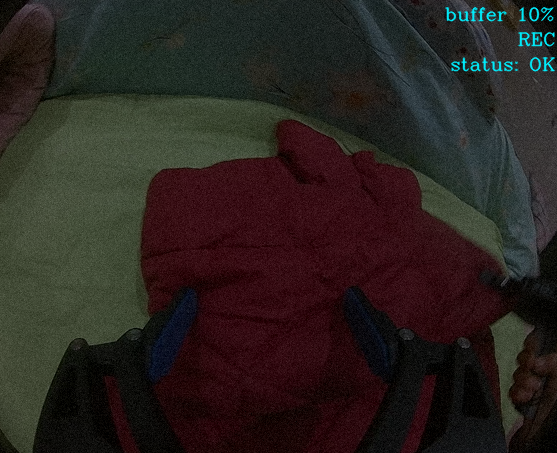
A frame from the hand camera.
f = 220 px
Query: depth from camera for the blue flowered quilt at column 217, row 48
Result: Roughly 22.4 cm.
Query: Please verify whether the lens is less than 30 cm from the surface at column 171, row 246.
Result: Yes.
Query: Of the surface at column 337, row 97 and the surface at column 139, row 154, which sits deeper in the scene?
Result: The surface at column 337, row 97.
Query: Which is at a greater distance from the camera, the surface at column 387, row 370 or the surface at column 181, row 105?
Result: The surface at column 181, row 105.
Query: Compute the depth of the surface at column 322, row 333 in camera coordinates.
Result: Roughly 12.1 cm.
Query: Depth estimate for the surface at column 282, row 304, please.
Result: Roughly 12.1 cm.
